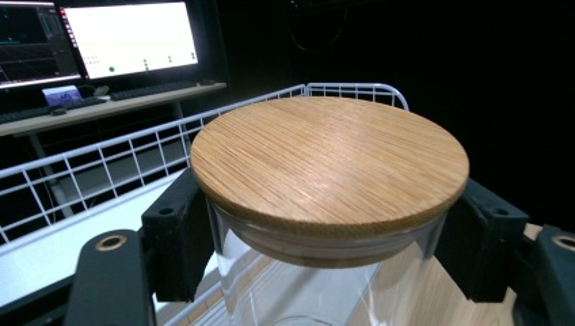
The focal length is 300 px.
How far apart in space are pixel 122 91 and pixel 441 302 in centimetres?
168.7

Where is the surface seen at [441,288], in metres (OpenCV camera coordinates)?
(0.200, 0.163, 0.381)

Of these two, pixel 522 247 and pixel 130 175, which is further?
pixel 130 175

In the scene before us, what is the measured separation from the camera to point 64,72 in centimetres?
144.7

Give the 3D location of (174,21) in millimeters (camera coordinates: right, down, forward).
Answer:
(-661, -827, 1703)

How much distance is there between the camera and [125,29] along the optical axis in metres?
1.560

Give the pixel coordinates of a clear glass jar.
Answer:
[305, 291]

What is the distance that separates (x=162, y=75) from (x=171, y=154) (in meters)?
0.479

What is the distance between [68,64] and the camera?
4.760ft

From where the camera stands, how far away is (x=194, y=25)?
1786 mm

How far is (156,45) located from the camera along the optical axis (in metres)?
1.677

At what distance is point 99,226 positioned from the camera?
8.90 inches

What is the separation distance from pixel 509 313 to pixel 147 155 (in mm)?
1776

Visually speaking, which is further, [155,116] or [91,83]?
[155,116]

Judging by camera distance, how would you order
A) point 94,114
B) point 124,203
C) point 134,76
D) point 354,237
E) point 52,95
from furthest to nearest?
point 134,76 > point 52,95 > point 94,114 > point 124,203 > point 354,237

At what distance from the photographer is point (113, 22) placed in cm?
151.8

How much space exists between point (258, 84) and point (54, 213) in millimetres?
1295

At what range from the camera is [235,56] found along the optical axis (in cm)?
148.4
